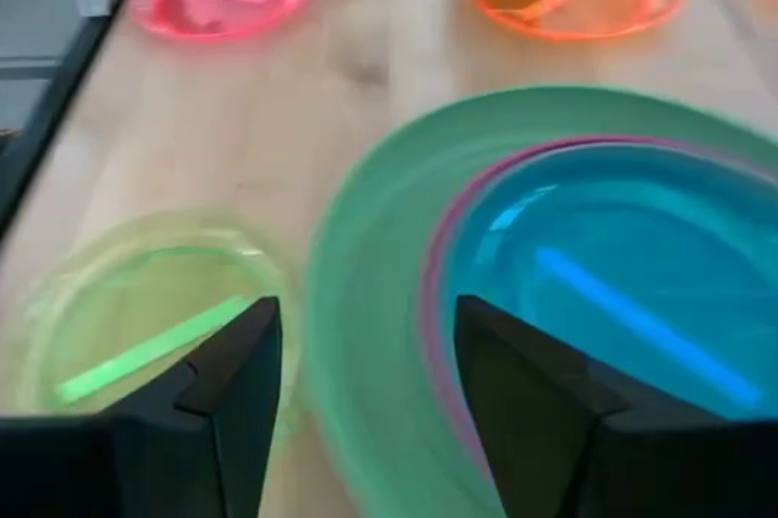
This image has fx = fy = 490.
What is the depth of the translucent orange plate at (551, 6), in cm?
35.5
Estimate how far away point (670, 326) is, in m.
0.203
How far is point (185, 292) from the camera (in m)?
0.264
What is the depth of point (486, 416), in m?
0.089
